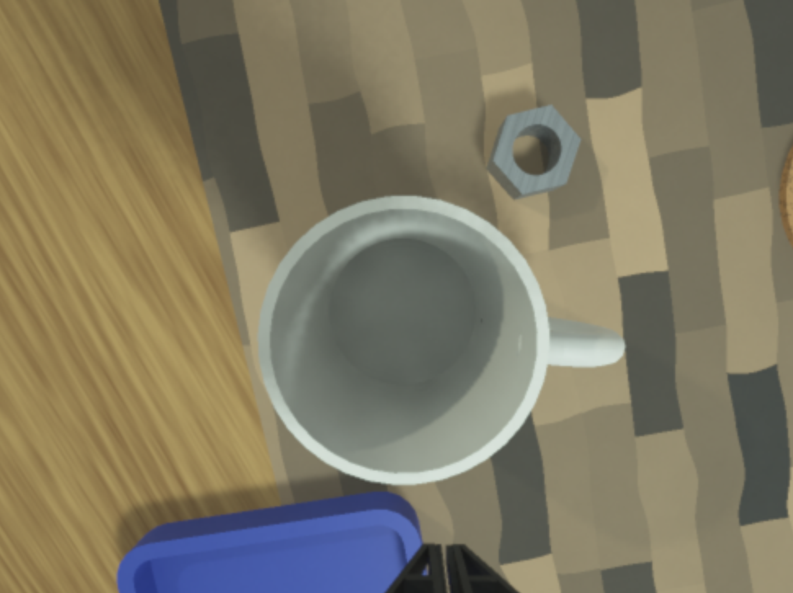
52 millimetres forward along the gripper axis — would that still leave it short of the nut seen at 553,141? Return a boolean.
True

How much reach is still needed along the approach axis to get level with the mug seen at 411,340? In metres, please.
Roughly 0.121 metres

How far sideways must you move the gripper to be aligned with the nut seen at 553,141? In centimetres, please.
5.4 centimetres to the right

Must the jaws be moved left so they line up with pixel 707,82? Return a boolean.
False

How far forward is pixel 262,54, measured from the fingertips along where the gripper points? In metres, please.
Roughly 0.129 metres

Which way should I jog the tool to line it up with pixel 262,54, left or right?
Left

